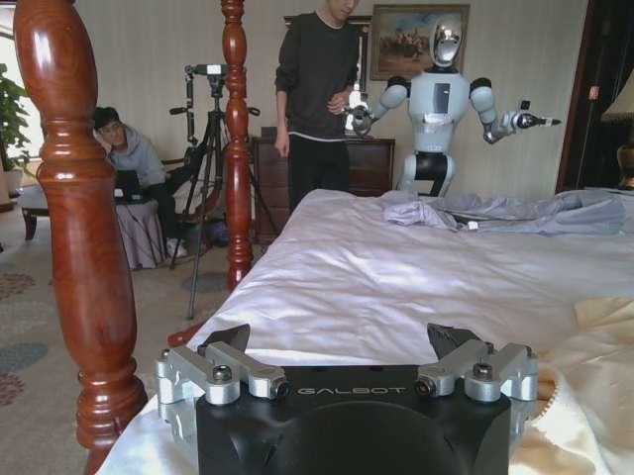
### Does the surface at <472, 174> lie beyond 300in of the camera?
No.

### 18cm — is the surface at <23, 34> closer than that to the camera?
No.

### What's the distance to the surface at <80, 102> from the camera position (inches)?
Approx. 18.7in.

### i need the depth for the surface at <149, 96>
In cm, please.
Approx. 366.2cm.

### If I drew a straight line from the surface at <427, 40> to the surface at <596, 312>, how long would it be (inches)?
Approx. 135.0in.

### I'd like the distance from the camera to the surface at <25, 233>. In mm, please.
Approx. 3529mm.

